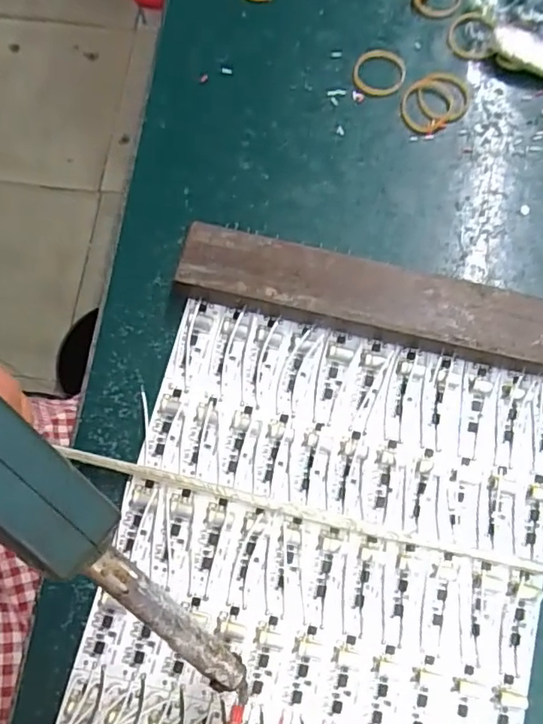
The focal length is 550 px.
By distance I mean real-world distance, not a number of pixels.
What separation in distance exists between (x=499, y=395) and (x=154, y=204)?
0.203 m

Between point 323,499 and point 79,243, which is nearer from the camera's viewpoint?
point 323,499

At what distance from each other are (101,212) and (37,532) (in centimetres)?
109.5

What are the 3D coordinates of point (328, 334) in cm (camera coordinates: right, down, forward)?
(2.9, -1.2, 27.8)

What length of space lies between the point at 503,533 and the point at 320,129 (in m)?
0.232

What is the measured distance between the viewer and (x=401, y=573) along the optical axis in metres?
0.237

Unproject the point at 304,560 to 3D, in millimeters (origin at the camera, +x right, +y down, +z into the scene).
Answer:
(15, 92, 242)

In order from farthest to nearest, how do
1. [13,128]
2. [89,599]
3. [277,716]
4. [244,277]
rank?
[13,128] > [244,277] > [89,599] > [277,716]

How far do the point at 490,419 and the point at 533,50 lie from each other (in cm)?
20.4

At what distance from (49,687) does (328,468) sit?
15.7 cm

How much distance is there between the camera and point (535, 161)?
1.013 ft

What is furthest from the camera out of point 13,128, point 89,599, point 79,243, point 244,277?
point 13,128

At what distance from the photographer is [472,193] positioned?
30.3 centimetres

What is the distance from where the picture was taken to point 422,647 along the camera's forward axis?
8.93 inches

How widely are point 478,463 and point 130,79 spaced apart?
1215 millimetres

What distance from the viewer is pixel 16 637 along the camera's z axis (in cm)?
29.5

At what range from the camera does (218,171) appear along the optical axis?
316mm

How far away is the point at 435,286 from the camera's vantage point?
0.270m

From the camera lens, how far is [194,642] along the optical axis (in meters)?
0.188

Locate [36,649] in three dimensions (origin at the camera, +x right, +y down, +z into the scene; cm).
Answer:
(-10.5, 12.9, 23.7)

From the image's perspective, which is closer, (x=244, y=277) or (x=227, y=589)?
(x=227, y=589)

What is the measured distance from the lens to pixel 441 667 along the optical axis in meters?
0.223
